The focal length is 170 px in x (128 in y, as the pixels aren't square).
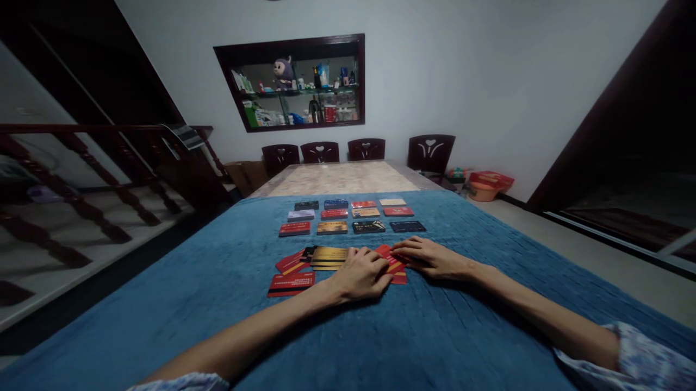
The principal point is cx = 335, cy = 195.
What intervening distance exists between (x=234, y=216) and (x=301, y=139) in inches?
62.68

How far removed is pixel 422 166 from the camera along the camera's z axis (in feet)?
6.116

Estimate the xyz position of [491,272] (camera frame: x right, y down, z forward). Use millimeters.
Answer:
(254, 166, 278)

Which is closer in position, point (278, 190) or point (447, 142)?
point (278, 190)

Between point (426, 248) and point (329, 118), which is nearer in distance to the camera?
point (426, 248)

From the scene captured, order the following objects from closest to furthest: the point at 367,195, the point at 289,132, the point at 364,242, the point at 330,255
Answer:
the point at 330,255
the point at 364,242
the point at 367,195
the point at 289,132

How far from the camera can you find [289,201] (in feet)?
2.378

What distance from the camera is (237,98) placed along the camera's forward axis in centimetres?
168.6

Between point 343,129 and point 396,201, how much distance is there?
155.6 centimetres

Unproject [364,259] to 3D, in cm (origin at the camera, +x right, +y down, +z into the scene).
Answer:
(5.2, 15.4, 31.0)

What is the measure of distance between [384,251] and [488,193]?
7.160 ft

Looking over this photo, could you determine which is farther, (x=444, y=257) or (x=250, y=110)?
(x=250, y=110)

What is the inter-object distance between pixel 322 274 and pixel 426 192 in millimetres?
621

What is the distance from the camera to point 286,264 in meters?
0.378

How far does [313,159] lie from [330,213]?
1.505 metres

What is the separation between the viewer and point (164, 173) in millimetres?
1414

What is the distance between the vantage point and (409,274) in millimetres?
338

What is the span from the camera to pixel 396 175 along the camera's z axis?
39.83 inches

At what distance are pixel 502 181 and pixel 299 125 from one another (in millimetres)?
2295

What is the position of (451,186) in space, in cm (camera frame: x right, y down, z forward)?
(112.1, -11.9, 164.5)

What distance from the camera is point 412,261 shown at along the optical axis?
0.363m

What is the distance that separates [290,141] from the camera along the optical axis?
6.535ft

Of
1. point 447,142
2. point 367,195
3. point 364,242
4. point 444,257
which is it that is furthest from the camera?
point 447,142
